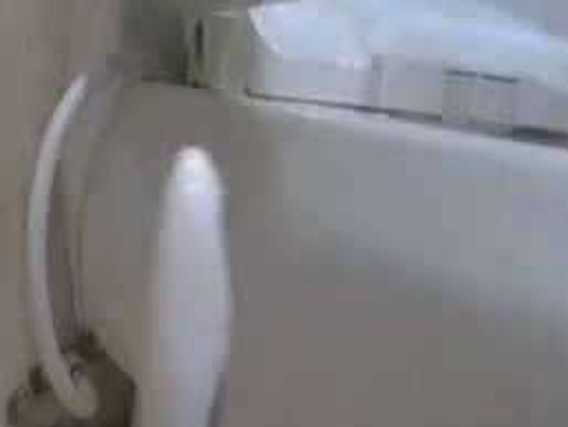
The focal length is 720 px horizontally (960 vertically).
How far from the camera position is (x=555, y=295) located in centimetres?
34.0

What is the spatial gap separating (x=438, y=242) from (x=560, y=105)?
1.071 feet

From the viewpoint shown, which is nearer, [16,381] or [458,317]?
[458,317]

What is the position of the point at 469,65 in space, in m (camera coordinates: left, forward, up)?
(-0.142, 0.611, 0.085)

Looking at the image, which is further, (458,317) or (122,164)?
(122,164)

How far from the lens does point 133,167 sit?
22.77 inches

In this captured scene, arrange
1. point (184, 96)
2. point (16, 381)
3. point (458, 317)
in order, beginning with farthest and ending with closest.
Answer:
point (16, 381) → point (184, 96) → point (458, 317)

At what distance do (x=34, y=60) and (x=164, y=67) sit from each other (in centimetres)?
24.8

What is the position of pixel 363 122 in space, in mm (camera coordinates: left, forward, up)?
(-43, 426, 37)

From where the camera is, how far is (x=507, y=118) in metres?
0.63

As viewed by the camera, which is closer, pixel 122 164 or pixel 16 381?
pixel 122 164

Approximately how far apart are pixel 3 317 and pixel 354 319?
544mm

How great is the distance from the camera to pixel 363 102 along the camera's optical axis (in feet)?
1.79

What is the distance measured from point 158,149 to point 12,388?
39.3 centimetres

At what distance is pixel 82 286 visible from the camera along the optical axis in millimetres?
669

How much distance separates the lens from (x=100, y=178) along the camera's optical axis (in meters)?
0.62

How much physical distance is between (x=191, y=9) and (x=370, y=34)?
0.14 meters

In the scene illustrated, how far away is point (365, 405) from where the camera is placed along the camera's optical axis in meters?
0.40

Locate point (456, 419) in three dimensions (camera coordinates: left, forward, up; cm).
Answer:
(-8.4, 36.6, -7.8)

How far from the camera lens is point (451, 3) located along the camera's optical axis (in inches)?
25.53

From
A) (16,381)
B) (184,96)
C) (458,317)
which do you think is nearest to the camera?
(458,317)

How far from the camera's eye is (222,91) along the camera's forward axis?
0.54 meters

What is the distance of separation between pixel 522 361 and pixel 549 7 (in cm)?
41.1
